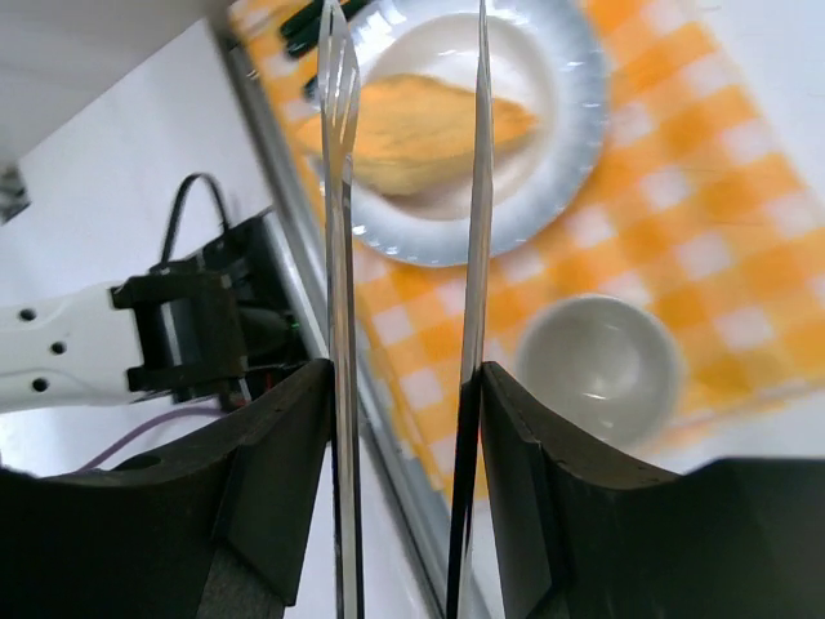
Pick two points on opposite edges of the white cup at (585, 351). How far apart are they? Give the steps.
Real size: about 7.8 cm
Edge pixels: (537, 321), (674, 408)
Size in pixels = sqrt((674 - 537)^2 + (408 - 321)^2) = 162 px
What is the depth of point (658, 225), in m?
0.326
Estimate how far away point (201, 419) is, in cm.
45.2
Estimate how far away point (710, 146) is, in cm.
31.2
